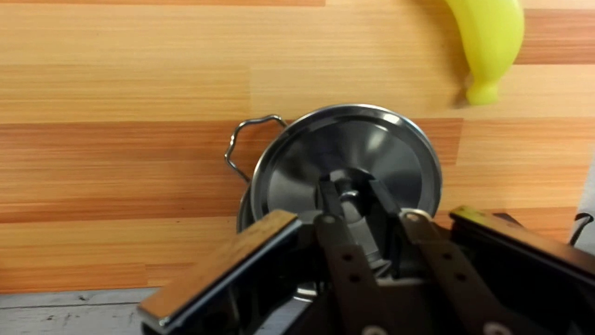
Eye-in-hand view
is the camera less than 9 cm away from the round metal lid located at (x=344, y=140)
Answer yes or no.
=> No.
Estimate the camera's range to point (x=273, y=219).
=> 12 cm.
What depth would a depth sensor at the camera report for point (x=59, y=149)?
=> 19 cm.
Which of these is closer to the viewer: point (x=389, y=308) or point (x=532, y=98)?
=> Point (x=389, y=308).
